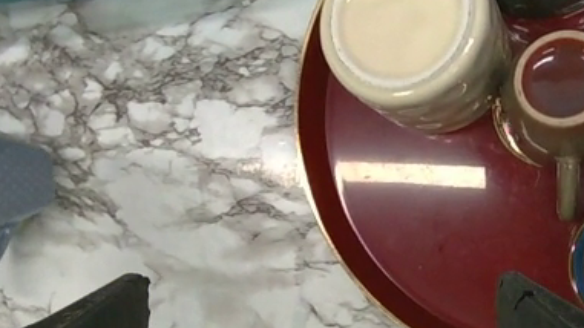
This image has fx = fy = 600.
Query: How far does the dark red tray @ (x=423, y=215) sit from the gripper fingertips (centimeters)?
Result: 22.3
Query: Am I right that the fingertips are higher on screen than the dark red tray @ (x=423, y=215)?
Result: no
